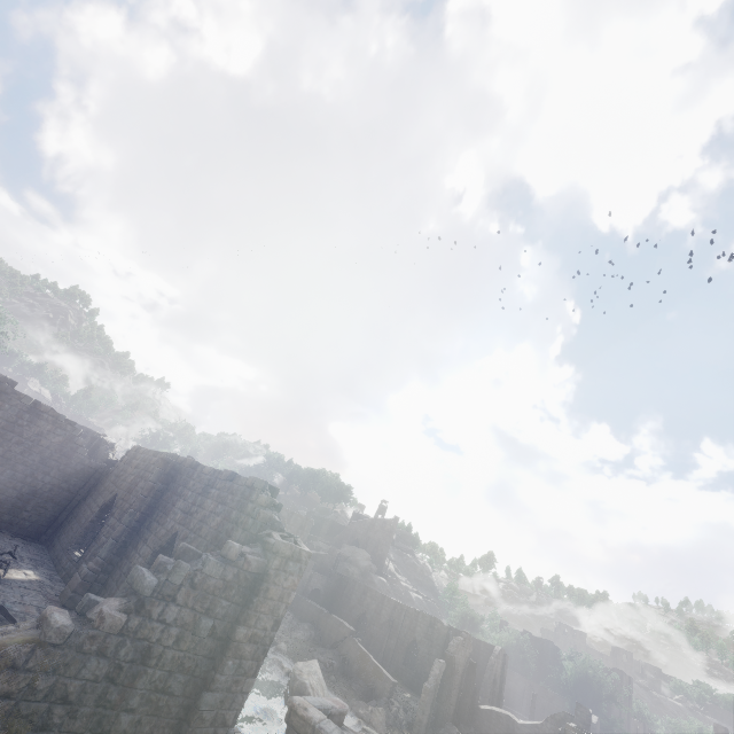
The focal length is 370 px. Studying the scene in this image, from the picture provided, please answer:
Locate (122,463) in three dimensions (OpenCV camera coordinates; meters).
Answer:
(-15.00, 5.94, 22.48)

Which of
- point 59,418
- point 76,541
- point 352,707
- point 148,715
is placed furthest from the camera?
point 352,707

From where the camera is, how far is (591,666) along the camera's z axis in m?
57.5

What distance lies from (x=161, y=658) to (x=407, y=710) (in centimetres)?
3463

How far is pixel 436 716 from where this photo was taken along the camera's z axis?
3284 cm

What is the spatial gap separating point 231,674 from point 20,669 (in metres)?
4.53

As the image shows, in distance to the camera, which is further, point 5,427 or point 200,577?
point 5,427

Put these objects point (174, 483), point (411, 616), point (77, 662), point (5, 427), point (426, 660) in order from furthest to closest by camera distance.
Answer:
point (411, 616), point (426, 660), point (5, 427), point (174, 483), point (77, 662)

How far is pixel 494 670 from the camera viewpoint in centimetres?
4284

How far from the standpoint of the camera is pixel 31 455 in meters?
21.5

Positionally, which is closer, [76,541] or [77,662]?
[77,662]

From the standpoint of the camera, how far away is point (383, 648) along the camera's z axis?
43.2m

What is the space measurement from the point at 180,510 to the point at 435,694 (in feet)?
99.1

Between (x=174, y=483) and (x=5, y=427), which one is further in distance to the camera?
(x=5, y=427)

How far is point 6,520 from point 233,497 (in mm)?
17249

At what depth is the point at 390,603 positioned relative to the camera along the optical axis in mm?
46875

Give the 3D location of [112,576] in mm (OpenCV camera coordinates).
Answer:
(-10561, 8702, 15258)

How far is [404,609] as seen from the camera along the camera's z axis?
4544 centimetres

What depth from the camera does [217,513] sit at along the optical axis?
45.0 feet

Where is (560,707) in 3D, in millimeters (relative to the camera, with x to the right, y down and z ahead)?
(28698, 50498, 54500)

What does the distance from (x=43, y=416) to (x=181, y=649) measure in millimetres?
20304

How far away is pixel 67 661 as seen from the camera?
7352mm

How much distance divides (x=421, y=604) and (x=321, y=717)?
85.3m
